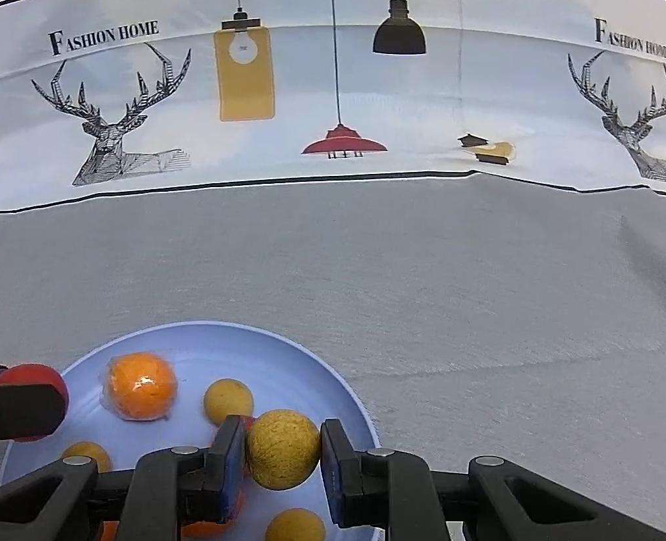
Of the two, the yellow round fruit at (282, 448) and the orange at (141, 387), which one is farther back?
The orange
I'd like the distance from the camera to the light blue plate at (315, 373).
26.3 centimeters
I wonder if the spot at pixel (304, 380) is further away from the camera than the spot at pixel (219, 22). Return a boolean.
False
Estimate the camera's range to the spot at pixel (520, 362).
29.3 centimeters
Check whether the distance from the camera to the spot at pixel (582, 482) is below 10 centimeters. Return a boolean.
False
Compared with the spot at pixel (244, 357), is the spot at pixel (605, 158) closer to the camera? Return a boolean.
False
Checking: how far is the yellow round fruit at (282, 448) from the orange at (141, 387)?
14.8 centimeters
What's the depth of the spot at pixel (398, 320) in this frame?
31.9 centimeters
